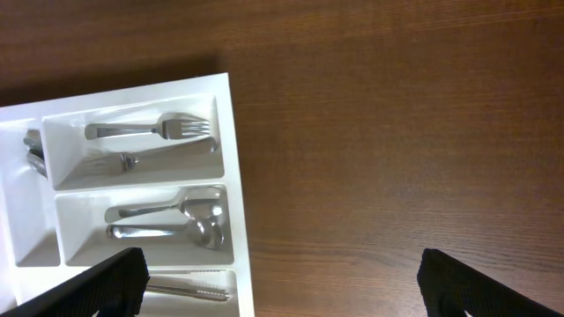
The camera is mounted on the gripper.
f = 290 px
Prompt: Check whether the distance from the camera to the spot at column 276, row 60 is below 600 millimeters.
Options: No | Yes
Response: Yes

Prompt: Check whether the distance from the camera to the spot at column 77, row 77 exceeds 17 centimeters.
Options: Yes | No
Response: Yes

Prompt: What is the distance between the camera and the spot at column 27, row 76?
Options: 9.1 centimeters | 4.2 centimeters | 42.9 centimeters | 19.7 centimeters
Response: 42.9 centimeters

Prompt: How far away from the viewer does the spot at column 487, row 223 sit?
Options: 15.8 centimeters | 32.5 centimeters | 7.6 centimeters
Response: 32.5 centimeters

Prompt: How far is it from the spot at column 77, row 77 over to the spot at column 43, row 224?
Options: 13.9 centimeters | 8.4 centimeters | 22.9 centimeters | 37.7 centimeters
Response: 22.9 centimeters

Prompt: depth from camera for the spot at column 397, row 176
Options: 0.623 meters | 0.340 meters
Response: 0.340 meters

